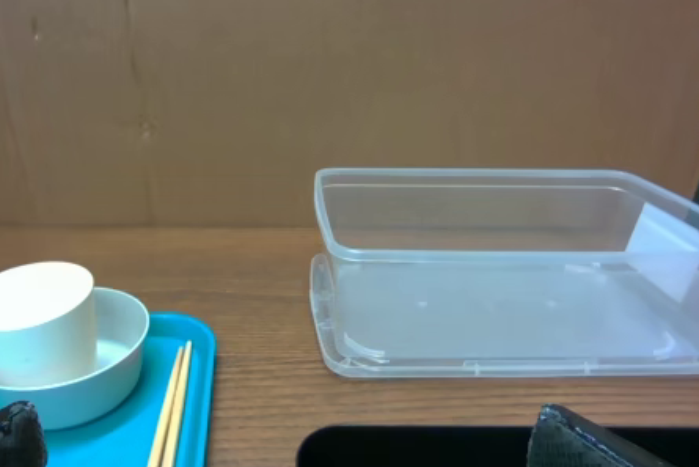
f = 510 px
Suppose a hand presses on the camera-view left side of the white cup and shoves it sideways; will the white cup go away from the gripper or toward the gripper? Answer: Toward the gripper
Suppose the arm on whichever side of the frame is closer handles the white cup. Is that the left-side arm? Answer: Yes
